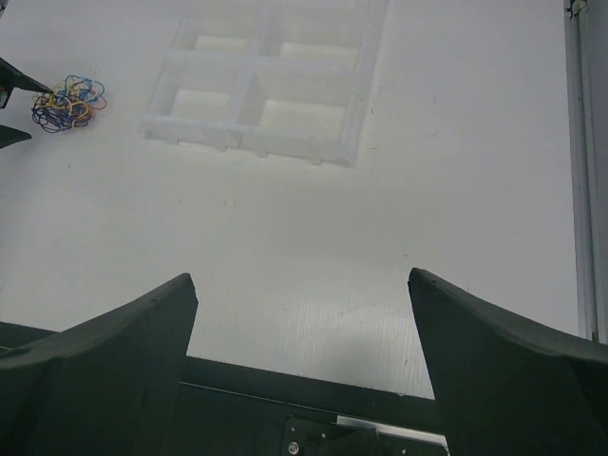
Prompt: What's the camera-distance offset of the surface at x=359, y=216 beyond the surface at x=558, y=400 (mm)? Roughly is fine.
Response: 503 millimeters

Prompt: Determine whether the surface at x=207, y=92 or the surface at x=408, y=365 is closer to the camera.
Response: The surface at x=408, y=365

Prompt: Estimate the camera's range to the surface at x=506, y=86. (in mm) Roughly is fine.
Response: 612 millimeters

